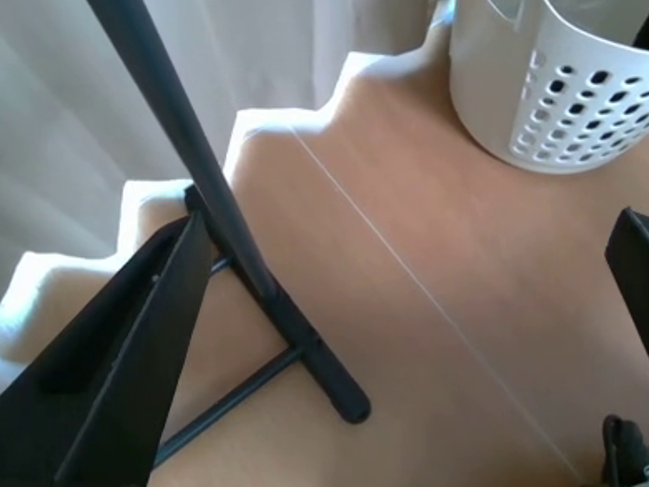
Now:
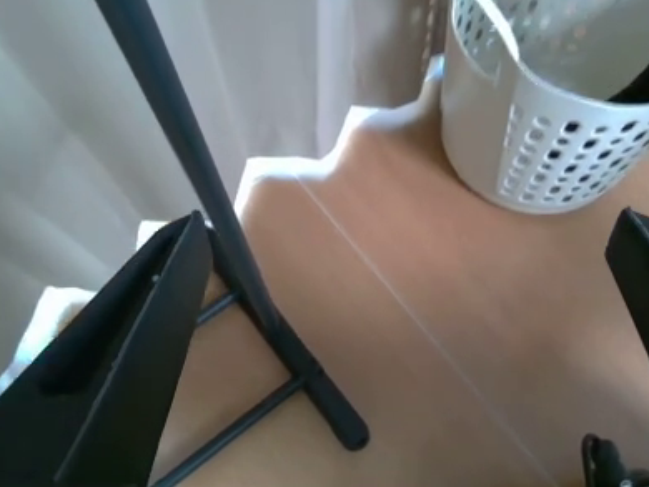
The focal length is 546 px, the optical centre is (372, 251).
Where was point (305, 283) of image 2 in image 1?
[303, 247]
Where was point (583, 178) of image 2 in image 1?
[606, 135]
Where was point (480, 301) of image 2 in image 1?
[489, 267]
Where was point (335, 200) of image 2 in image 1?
[333, 154]
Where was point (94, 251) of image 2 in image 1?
[74, 215]
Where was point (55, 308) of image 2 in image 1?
[36, 273]
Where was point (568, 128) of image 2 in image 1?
[595, 79]
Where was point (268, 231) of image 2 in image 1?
[262, 190]
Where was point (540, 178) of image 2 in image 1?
[558, 135]
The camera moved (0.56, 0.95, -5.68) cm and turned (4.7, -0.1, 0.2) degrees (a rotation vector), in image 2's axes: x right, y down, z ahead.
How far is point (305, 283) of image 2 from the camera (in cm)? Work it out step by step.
Same point in image 1: (303, 247)
Lens distortion: small
Without the rotation = (303, 247) rotated by (-4.7, 0.1, -0.2) degrees = (304, 292)
Shift in y = 292 − 283 = 9 px, too small to triangulate
Depth by eye ≈ 85.9 cm
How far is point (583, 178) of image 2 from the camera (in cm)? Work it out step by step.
Same point in image 1: (606, 135)
Lens distortion: small
Without the rotation = (606, 135) rotated by (-4.7, 0.1, -0.2) degrees = (604, 180)
Shift in x = 604 − 583 = 21 px
Pixels from centre = 604 − 372 = 232 px
Depth = (focal length × move right − pixels from centre × move ahead) ÷ shift = (546 × 0.56 − 232 × (-5.68)) ÷ 21 = (305.76 − (-1317.76)) ÷ 21 = 1623.52 ÷ 21 = 77.3 cm
